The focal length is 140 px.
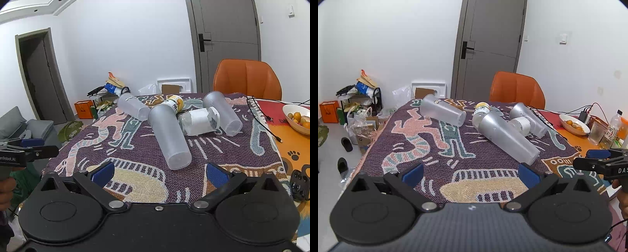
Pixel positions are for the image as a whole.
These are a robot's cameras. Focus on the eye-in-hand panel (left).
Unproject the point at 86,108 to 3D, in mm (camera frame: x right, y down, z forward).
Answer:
(-1298, -352, 2336)

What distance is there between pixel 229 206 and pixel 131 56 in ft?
6.76

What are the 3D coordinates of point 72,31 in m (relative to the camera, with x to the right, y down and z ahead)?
(-1.464, -1.632, 1.685)

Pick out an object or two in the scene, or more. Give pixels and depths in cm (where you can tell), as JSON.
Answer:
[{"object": "white-labelled jar", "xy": [200, 121], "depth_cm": 35.6}, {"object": "yellow-capped bottle", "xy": [175, 104], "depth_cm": 48.4}, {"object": "cable", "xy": [267, 116]}]

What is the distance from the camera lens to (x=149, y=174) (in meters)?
0.30

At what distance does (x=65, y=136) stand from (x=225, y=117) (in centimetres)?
246.8

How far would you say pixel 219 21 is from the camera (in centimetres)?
122.9

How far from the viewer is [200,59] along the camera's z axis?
1571mm

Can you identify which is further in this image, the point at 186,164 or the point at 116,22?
the point at 116,22

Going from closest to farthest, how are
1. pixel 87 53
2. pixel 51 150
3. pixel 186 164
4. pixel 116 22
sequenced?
pixel 51 150, pixel 186 164, pixel 116 22, pixel 87 53

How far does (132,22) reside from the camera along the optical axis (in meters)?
1.51

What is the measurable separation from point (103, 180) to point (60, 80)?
2.93 meters

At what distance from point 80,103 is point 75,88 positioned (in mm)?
344

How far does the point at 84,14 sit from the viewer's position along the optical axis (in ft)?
4.93

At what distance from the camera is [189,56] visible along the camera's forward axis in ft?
5.28

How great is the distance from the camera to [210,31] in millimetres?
1341

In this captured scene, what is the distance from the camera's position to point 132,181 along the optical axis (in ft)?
0.95

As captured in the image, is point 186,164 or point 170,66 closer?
point 186,164
